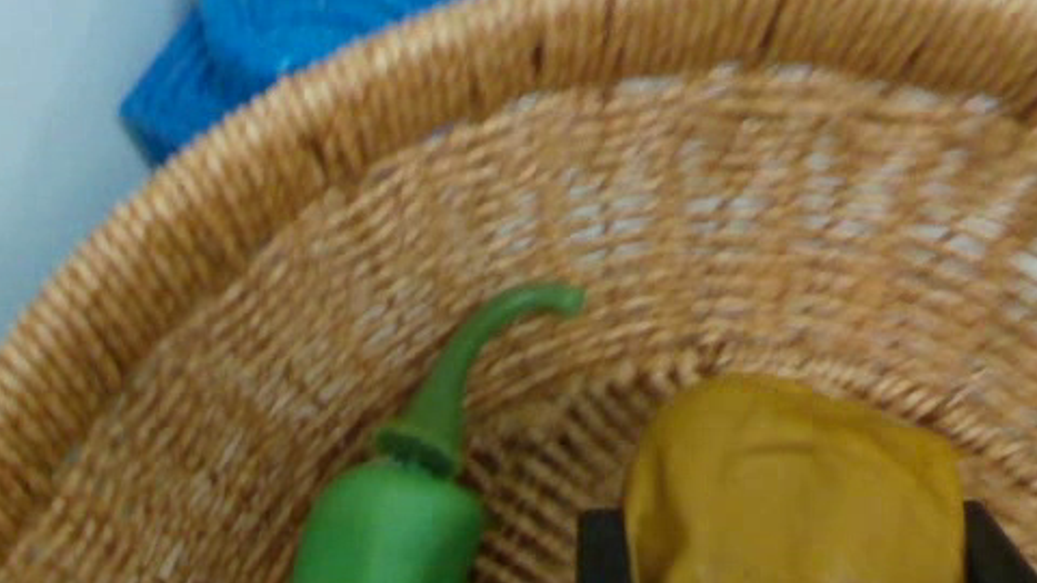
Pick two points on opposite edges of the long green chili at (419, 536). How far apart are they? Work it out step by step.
Real size ≈ 3.0 cm
Opposite edges: (319, 498), (474, 558)
Apparent size = √((474 − 319)² + (558 − 498)²) = 166 px
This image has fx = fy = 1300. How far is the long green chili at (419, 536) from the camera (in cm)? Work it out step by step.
Depth = focal length × real size ÷ apparent size = 1300 × 3.0 ÷ 166 = 23.5 cm
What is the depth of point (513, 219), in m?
0.25
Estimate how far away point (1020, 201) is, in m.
0.24
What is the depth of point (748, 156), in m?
0.24
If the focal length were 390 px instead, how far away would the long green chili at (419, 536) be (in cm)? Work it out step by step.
Depth = focal length × real size ÷ apparent size = 390 × 3.0 ÷ 166 = 7.0 cm
